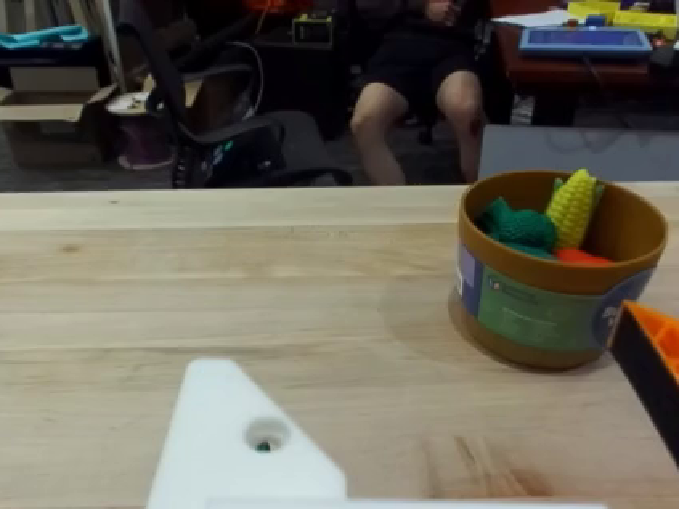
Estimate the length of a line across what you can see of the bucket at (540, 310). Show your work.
True size ~ 11.8 cm
Opposite edges: (459, 252), (642, 288)
Apparent size = sqrt((642 - 459)**2 + (288 - 252)**2) = 187 px
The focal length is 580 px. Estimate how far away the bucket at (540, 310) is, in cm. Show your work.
Distance = focal length * true size / apparent size = 580 * 11.8 / 187 = 36.6 cm
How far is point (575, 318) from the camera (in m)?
0.379
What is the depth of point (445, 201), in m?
0.637
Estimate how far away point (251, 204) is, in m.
0.634
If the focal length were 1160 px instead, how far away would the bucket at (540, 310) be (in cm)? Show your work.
Distance = focal length * true size / apparent size = 1160 * 11.8 / 187 = 73.2 cm
